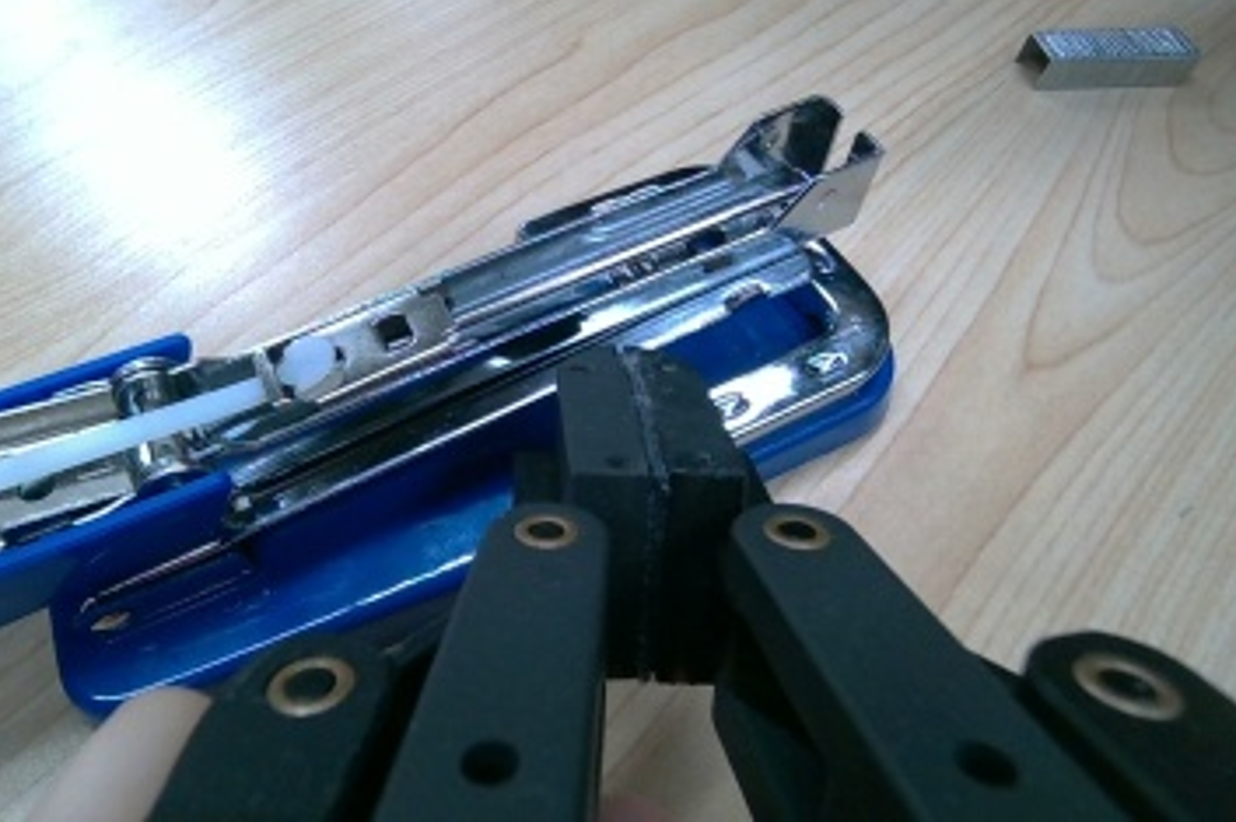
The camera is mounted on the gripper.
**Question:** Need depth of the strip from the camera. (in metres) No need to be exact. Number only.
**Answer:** 0.18

